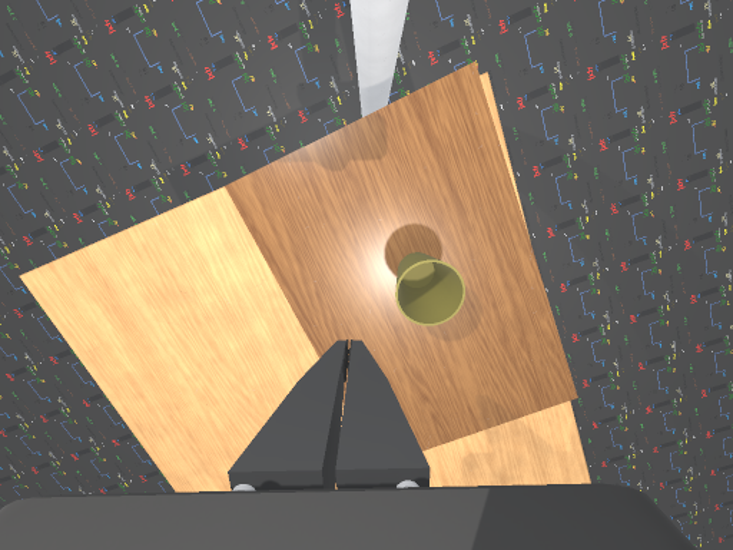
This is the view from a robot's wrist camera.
From the lens, point (579,224) is about 1.4 meters away.
The range from the camera to point (632,378) is 1.6 meters.
Of point (610,201) and point (355,158), the lower depth value goes to point (355,158).
From the lens, point (709,45) is about 1.2 meters away.
